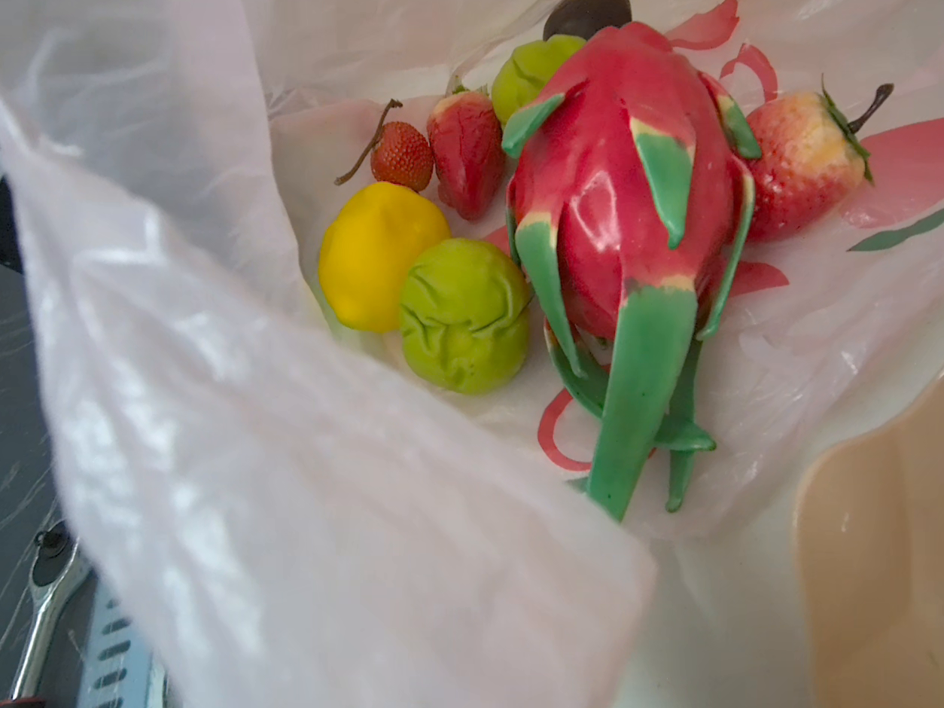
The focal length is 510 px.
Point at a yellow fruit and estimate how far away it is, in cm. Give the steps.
Position in the image: (379, 254)
Edges: (339, 320), (413, 191)
Apparent size = sqrt((413 - 339)^2 + (320 - 191)^2) = 149 px
True size: about 7.5 cm
Depth = focal length * true size / apparent size = 510 * 7.5 / 149 = 25.7 cm
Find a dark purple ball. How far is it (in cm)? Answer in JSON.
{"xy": [586, 7], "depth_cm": 30.5}
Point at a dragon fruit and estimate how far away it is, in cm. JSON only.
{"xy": [616, 203], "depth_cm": 17.4}
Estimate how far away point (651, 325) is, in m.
0.172
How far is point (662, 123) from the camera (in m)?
0.171
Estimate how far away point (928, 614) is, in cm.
14.9
